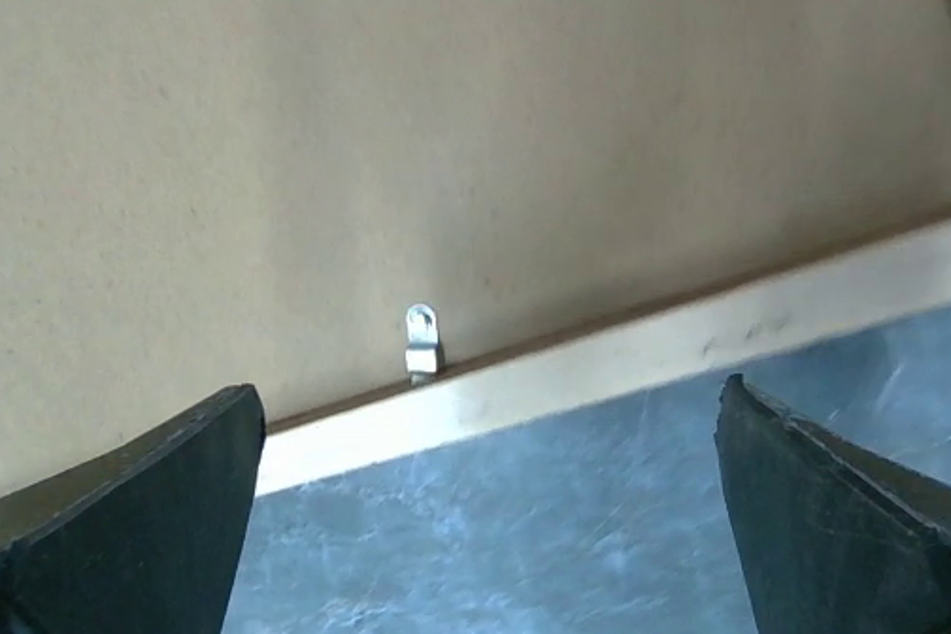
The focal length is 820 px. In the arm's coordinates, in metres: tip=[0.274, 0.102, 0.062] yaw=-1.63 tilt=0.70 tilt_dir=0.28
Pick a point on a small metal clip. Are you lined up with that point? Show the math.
Small metal clip: at (425, 355)
Going straight down, the gripper lands at: (528, 353)
Gap right in the picture ≈ -0.027 m
Gap up in the picture ≈ -0.006 m
Picture right, in the arm's axes = (cos(yaw), sin(yaw)) = (cos(-1.63), sin(-1.63)) = (-0.059, -0.998)
Picture up, in the arm's axes = (-sin(yaw), cos(yaw)) = (0.998, -0.059)
Move = gap right * picture right + gap up * picture up = -0.027 * (-0.059, -0.998) + (-0.006) * (0.998, -0.059) = (-0.004, 0.027) m
New position = tip + move = (0.274, 0.102) + (-0.004, 0.027) = (0.270, 0.129) m
Length of the move = sqrt((-0.004)^2 + 0.027^2) = 0.027 m
Lined up (within 0.02 m)? 0.027 >= 0.02, so no
